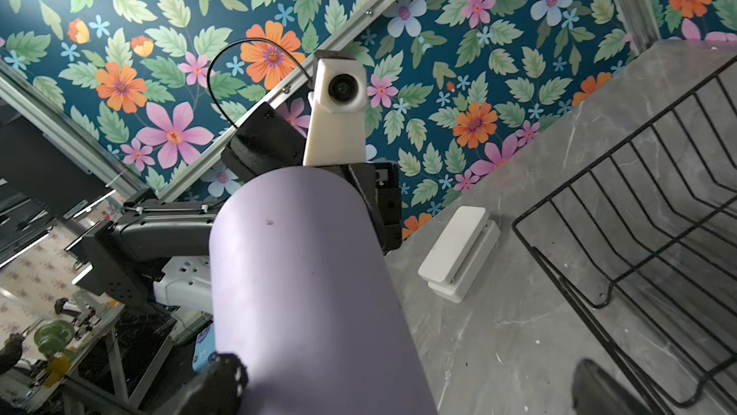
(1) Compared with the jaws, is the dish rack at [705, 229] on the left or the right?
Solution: Right
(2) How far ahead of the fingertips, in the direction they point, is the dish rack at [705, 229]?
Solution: Around 23.9 cm
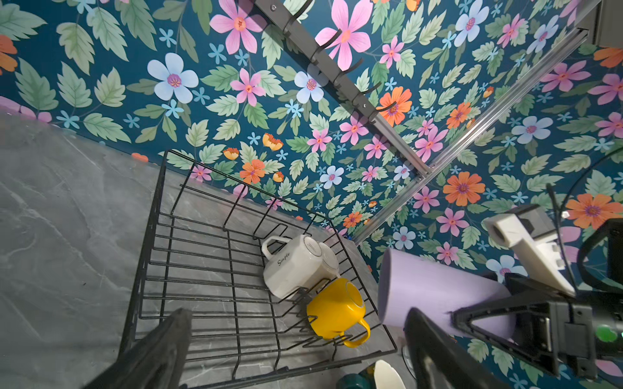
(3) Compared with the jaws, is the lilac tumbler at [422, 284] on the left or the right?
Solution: Right
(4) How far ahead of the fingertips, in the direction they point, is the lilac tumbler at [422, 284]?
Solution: Around 11.2 cm
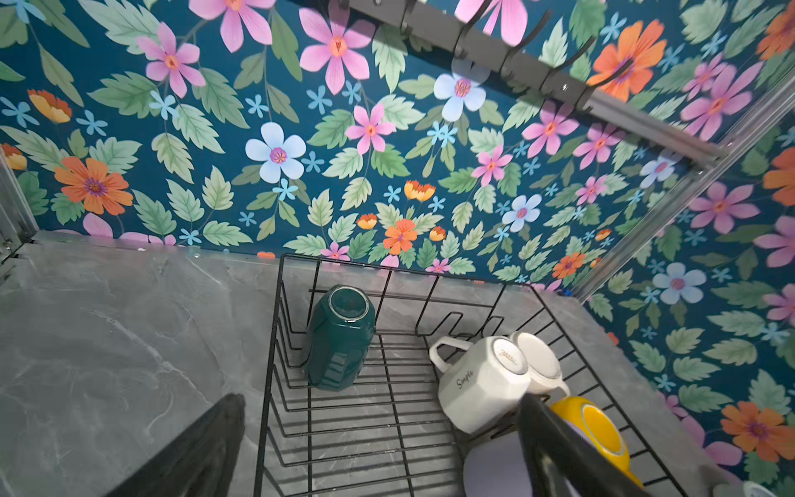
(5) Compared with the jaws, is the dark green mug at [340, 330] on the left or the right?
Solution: Left
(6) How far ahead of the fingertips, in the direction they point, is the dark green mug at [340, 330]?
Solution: Around 17.0 cm
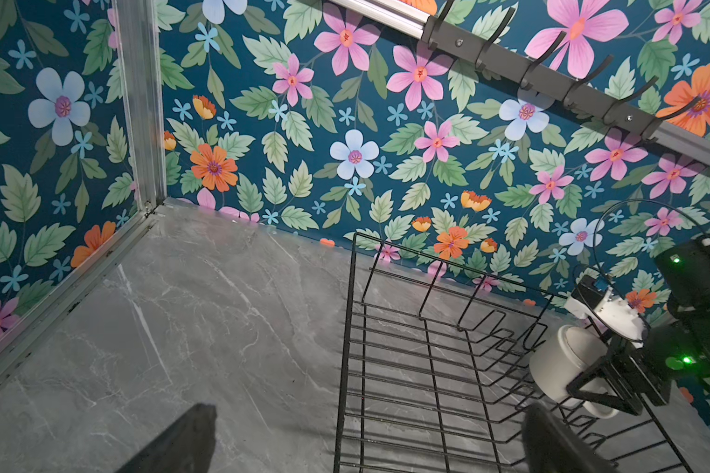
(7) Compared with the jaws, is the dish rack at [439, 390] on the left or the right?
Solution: Right
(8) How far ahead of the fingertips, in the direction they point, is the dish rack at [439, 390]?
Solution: Around 27.0 cm
